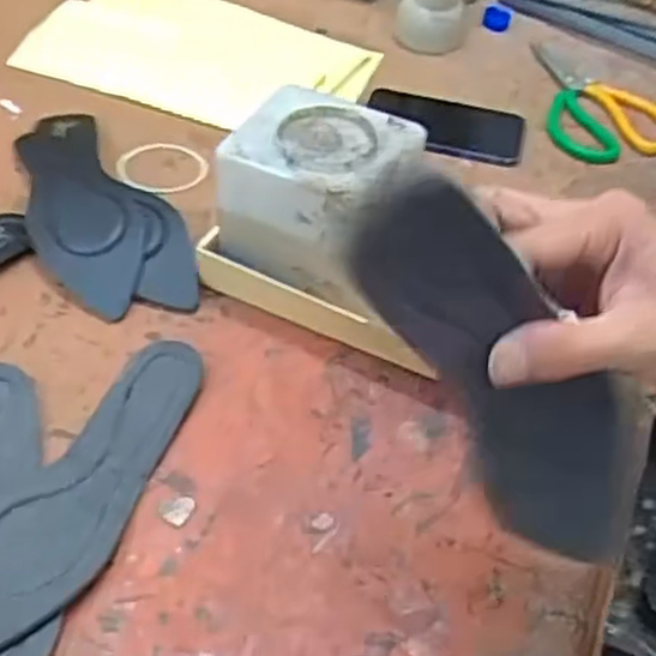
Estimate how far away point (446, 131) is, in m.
0.787
